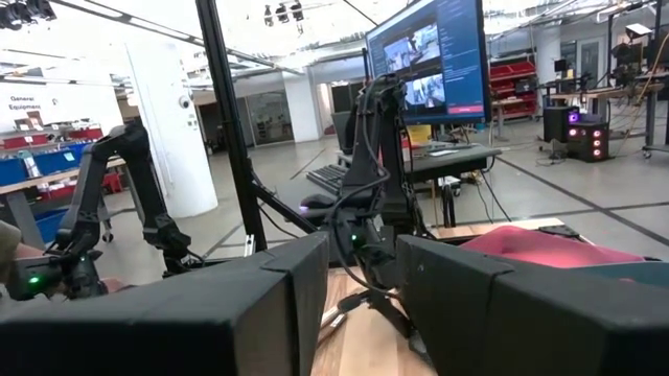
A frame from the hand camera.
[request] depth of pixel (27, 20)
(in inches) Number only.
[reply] 154.7
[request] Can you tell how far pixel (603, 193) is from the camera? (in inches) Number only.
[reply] 127.9
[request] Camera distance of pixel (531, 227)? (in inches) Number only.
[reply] 33.4
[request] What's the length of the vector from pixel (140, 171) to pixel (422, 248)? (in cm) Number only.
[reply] 91.0
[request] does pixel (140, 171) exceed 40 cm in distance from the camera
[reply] Yep.
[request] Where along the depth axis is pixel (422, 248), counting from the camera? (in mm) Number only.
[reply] 90
